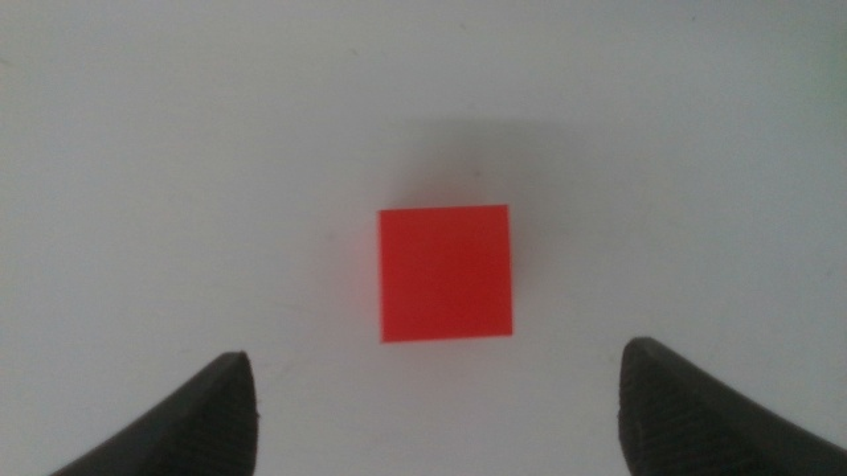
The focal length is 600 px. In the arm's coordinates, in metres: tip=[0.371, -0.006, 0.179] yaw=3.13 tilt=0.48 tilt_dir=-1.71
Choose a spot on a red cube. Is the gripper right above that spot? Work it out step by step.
Red cube: at (446, 273)
Going straight down, the gripper lands at: (421, 343)
Error right in the picture ≈ 0.011 m
Error up in the picture ≈ 0.026 m
Picture right, in the arm's axes = (cos(yaw), sin(yaw)) = (cos(3.13), sin(3.13)) = (-1.000, 0.012)
Picture up, in the arm's axes = (-sin(yaw), cos(yaw)) = (-0.012, -1.000)
Move = error right × picture right + error up × picture up = 0.011 × (-1.000, 0.012) + 0.026 × (-0.012, -1.000) = (-0.011, -0.026) m
Target = tip + move = (0.371, -0.006) + (-0.011, -0.026) = (0.360, -0.032) m
Distance to move = √((-0.011)² + (-0.026)²) = 0.028 m
Lined up (within 0.02 m)? 0.028 ≥ 0.02, so no
